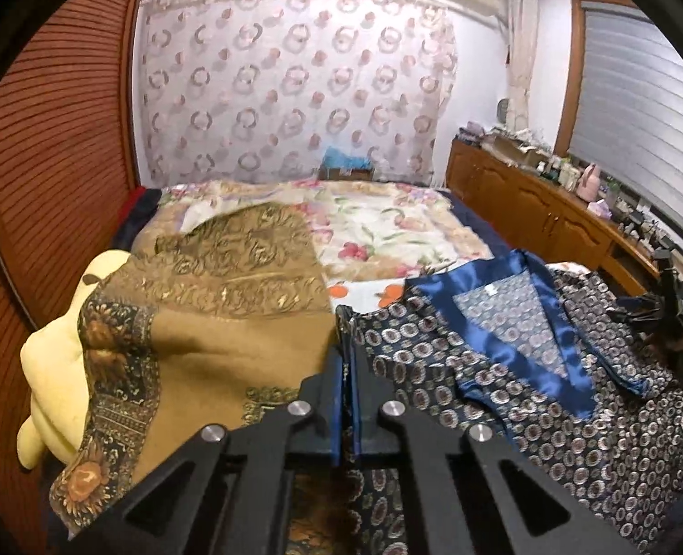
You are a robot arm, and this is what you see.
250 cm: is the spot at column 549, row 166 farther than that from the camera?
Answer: no
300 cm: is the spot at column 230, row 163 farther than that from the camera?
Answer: no
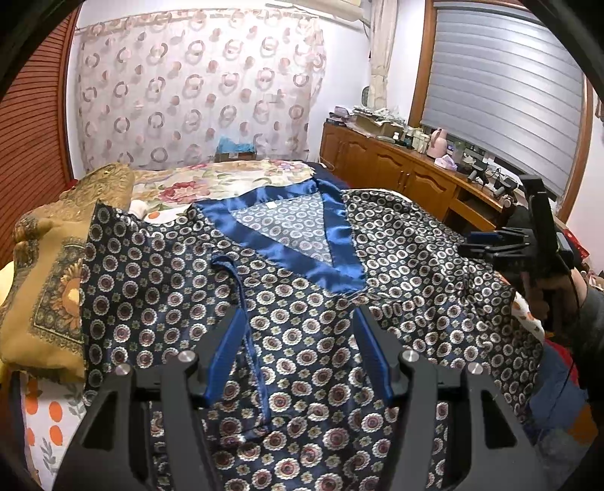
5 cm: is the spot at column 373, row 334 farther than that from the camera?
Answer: yes
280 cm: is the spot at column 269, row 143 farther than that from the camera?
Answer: no
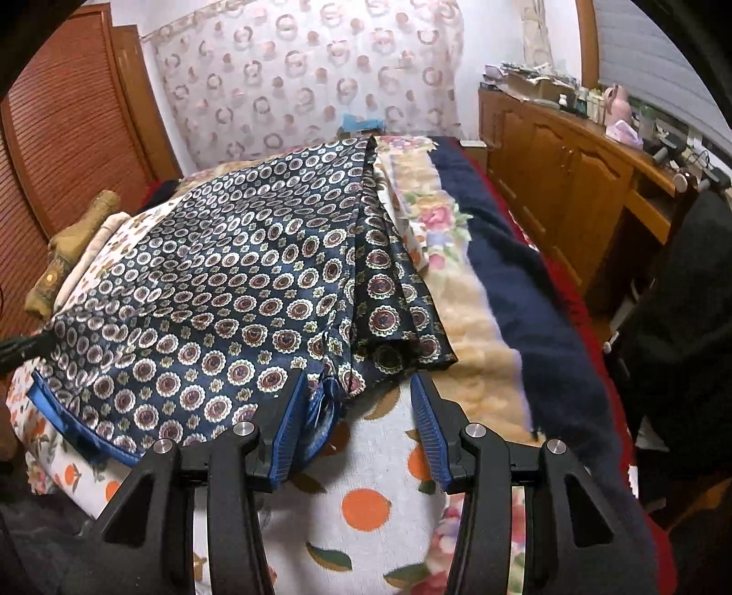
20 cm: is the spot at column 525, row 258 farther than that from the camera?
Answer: yes
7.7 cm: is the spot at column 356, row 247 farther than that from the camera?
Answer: yes
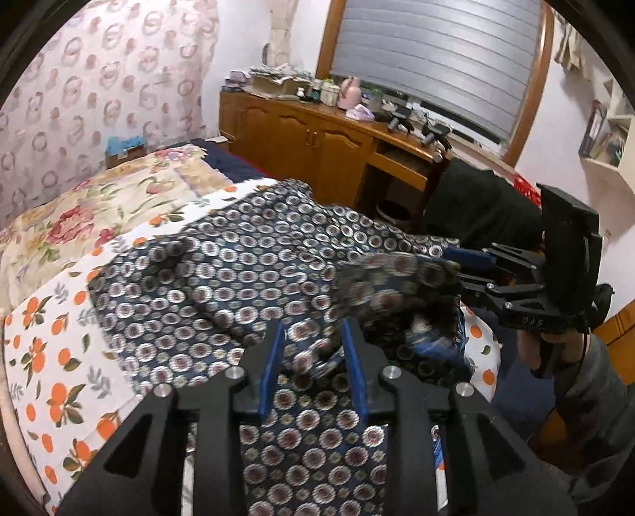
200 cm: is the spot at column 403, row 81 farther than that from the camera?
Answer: no
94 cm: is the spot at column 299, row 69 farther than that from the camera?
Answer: yes
